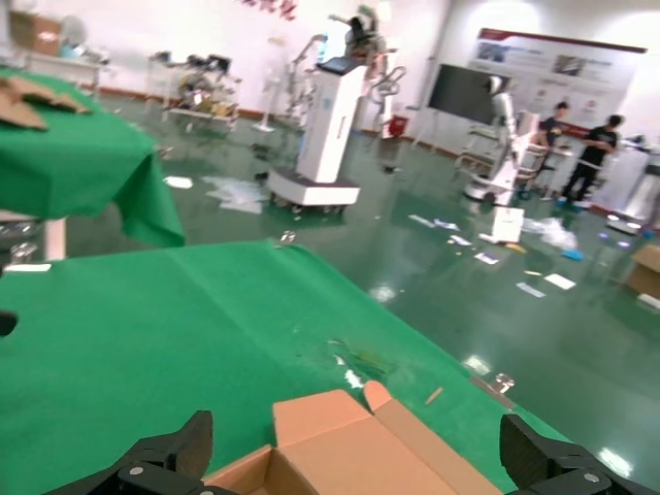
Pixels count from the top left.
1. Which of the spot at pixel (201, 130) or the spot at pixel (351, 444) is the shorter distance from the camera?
The spot at pixel (351, 444), by the look of it.
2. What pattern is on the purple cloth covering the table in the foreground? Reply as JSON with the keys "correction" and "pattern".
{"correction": "The cloth is green, not purple", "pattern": "plain"}
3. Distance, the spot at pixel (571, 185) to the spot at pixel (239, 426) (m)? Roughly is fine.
It's about 6.4 metres.
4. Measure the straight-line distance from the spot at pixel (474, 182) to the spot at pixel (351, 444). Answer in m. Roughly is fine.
They're about 5.1 metres apart.
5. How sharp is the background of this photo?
The background is rather blurry, with the people and machines lacking fine detail.
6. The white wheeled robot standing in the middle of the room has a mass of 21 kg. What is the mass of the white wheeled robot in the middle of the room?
21 kg
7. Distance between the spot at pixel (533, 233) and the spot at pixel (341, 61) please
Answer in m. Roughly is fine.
approx 2.9 metres
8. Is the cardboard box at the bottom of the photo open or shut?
Open
